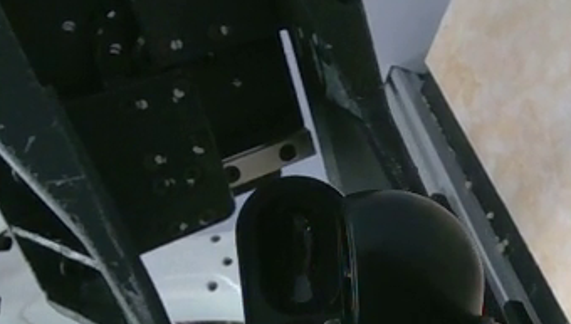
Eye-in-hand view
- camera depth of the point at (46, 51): 21.8cm
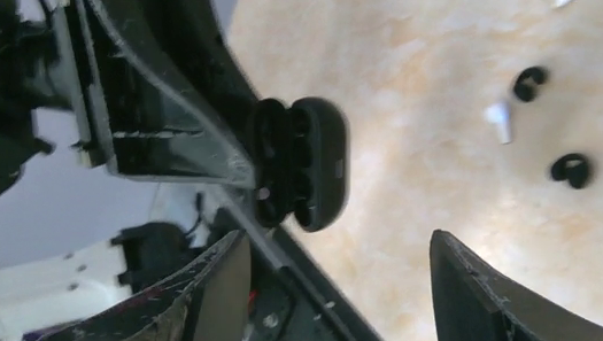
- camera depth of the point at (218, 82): 27.1cm
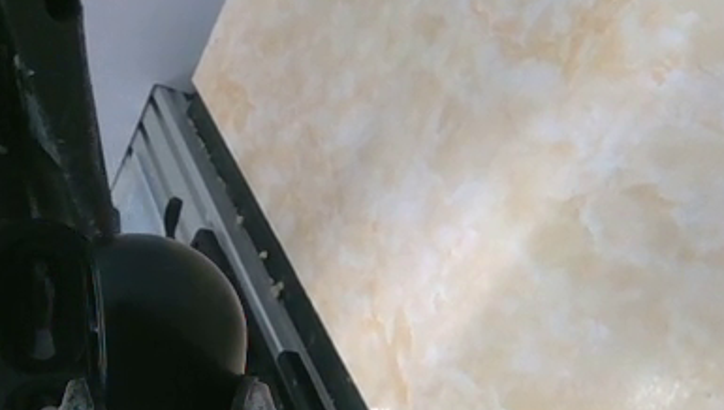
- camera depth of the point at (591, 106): 37.4cm
